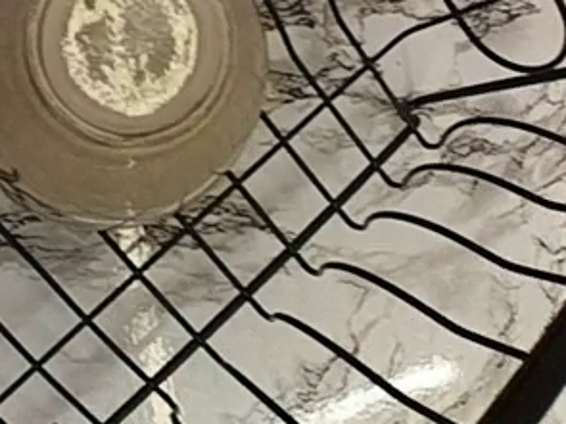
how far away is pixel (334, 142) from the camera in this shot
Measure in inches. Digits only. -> 11.6
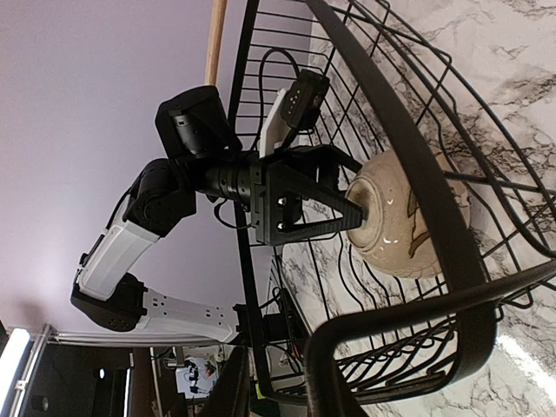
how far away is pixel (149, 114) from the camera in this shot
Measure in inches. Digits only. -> 22.8
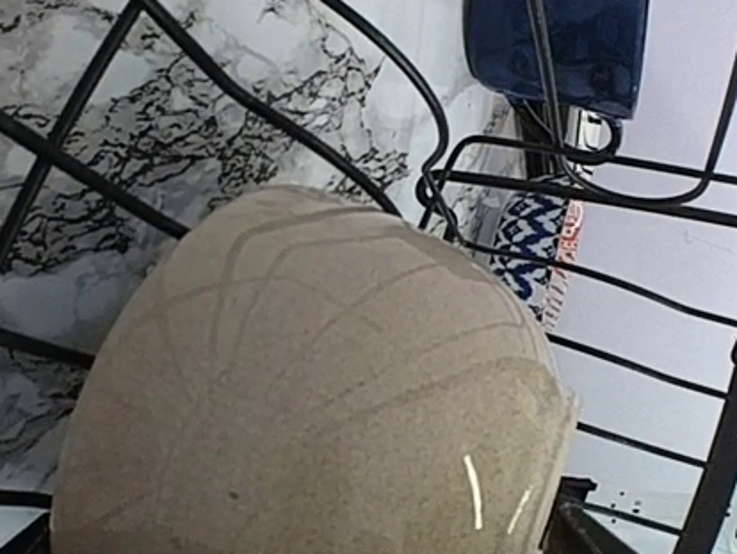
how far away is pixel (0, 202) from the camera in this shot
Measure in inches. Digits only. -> 3.5
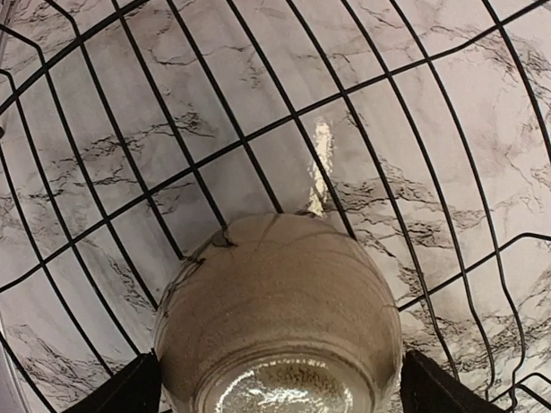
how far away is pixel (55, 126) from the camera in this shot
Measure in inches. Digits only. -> 5.9
